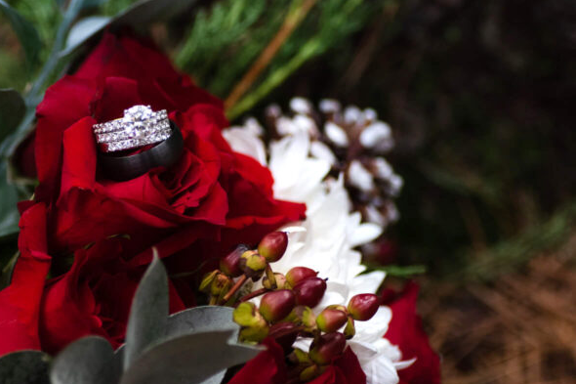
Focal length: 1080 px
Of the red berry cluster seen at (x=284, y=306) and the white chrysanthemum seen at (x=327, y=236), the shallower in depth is the red berry cluster.
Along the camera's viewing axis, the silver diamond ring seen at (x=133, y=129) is 26.5 centimeters out.
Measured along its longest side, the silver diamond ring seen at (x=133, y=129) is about 1.8 centimeters.
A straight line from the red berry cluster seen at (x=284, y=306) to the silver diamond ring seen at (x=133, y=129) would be 5.8 centimeters long.
